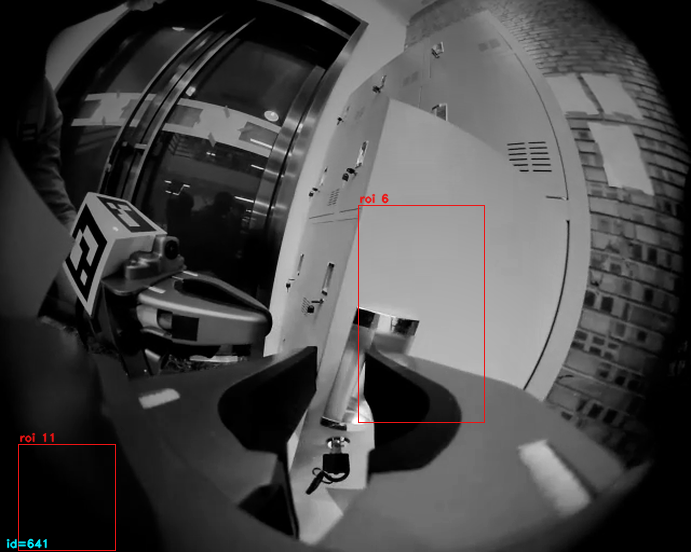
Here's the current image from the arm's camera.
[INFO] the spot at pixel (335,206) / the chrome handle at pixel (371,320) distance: 56 cm
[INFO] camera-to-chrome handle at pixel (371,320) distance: 10 cm
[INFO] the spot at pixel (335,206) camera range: 58 cm
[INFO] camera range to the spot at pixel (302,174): 75 cm
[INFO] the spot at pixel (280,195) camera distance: 73 cm
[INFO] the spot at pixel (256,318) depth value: 12 cm
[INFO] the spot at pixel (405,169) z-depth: 10 cm
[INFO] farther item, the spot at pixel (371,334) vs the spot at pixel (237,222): the spot at pixel (237,222)
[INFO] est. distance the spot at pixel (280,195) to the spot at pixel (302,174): 16 cm
